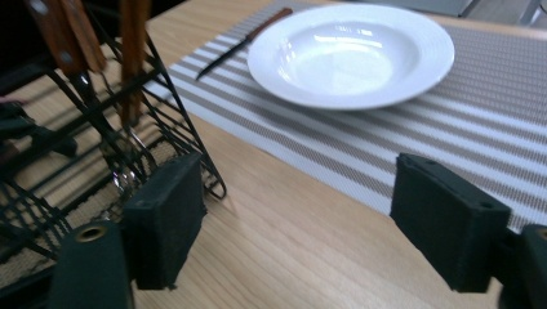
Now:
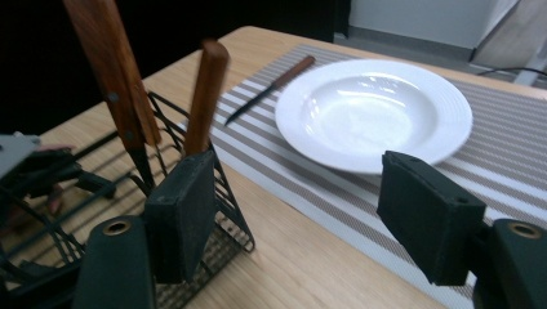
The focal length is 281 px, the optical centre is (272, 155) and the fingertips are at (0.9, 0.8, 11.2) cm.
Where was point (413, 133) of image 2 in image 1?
[393, 73]
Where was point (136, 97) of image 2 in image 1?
[72, 12]
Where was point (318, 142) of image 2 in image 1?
[295, 88]
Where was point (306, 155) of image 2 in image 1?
[284, 101]
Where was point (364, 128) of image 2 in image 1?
[343, 71]
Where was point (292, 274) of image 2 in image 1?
[266, 217]
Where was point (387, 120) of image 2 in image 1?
[367, 62]
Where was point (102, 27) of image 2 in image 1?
out of view
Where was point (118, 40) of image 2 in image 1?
out of view
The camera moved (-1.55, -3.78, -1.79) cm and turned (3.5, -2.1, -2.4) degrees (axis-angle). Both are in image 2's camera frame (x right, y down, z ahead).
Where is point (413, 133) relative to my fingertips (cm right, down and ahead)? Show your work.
Same point in image 1: (393, 73)
Lens distortion: small
Corrected for the turn = (393, 73) rotated by (-3.5, 2.1, 2.4) degrees = (406, 95)
Disparity in y = 95 - 133 = -38 px
Pixels from centre = 95 - 155 = -60 px
Depth = (focal length * move down - pixels from centre * move ahead) / disparity = (281 * (-3.78) - (-60) * (-1.79)) / (-38) = (-1062.18 - 107.4) / (-38) = -1169.58 / (-38) = 30.8 cm
Right of the camera = (x - centre x) * depth / focal length = (413 - 272) * 30.8 / 281 = 15.5 cm
Down from the camera = (y - centre y) * depth / focal length = (133 - 155) * 30.8 / 281 = -2.4 cm
Offset = (right, down, depth) - fingertips = (15.5, -2.4, 30.8) - (0.9, 0.8, 11.2) = (14.6, -3.2, 19.6) cm
If I closed now, would that point be between the fingertips? no
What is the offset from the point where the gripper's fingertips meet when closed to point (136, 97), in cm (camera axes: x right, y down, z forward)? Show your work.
Same point in image 1: (72, 12)
Lens distortion: small
Corrected for the turn = (72, 12) rotated by (-3.5, 2.1, 2.4) degrees = (98, 29)
Disparity in y = 29 - 97 = -68 px
Pixels from centre = 29 - 155 = -126 px
Depth = (focal length * move down - pixels from centre * move ahead) / disparity = (281 * (-3.78) - (-126) * (-1.79)) / (-68) = (-1062.18 - 225.54) / (-68) = -1287.72 / (-68) = 18.9 cm
Right of the camera = (x - centre x) * depth / focal length = (136 - 272) * 18.9 / 281 = -9.1 cm
Down from the camera = (y - centre y) * depth / focal length = (97 - 155) * 18.9 / 281 = -3.9 cm
Offset = (right, down, depth) - fingertips = (-9.1, -3.9, 18.9) - (0.9, 0.8, 11.2) = (-10.0, -4.7, 7.7) cm
If I closed now, would that point be between the fingertips? no
